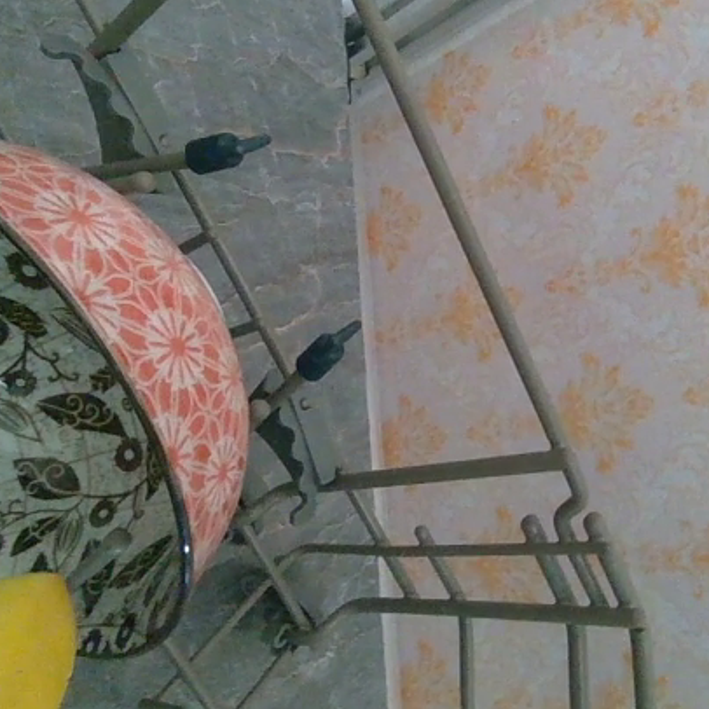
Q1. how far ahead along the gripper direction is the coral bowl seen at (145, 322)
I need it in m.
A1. roughly 0.031 meters

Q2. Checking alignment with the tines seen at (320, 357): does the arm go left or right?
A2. left

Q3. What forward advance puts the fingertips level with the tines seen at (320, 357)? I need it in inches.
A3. roughly 3.7 inches

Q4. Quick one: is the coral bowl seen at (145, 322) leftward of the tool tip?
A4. yes

